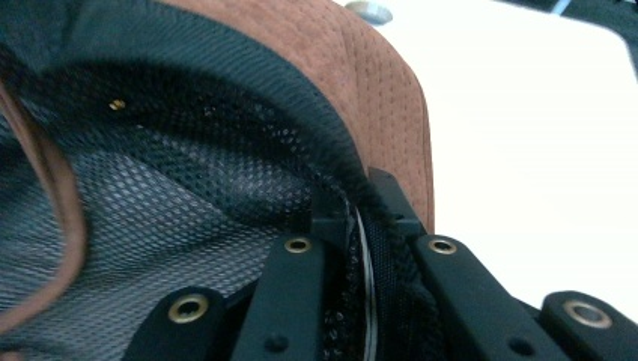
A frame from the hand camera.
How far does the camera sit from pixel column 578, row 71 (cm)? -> 29.1 cm
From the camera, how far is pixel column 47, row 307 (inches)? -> 5.1 in
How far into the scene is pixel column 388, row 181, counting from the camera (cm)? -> 10.1 cm
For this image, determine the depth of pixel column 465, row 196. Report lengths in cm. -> 20.8 cm
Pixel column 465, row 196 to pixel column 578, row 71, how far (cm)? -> 19.5 cm
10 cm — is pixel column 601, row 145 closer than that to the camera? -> No
